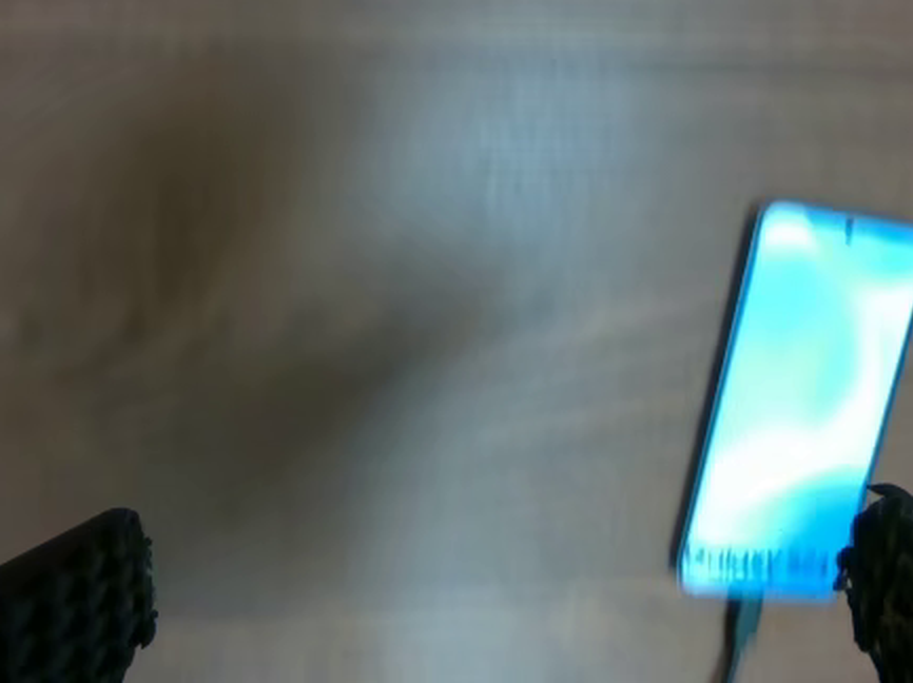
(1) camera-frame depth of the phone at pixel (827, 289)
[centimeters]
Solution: About 26.3 cm.
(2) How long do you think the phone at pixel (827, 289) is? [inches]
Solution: 6.3 in or so.
